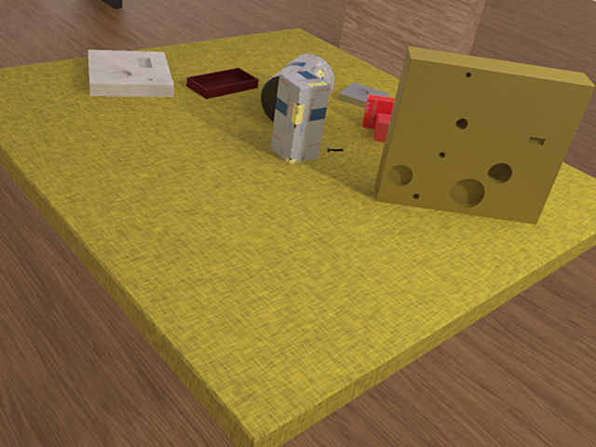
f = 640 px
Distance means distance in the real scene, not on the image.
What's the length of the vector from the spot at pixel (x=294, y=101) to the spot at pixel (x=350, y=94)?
245 millimeters
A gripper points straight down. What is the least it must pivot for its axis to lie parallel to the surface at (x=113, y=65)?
88°
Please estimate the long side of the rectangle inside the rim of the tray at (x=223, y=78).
92 millimeters
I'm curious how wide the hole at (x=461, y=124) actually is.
13 millimeters
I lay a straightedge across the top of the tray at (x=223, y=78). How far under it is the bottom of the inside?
12 millimeters
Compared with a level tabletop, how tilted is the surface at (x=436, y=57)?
1°
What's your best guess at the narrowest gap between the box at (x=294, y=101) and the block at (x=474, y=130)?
86 millimeters
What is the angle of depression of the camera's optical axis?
34°
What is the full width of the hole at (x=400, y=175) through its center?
29 millimeters
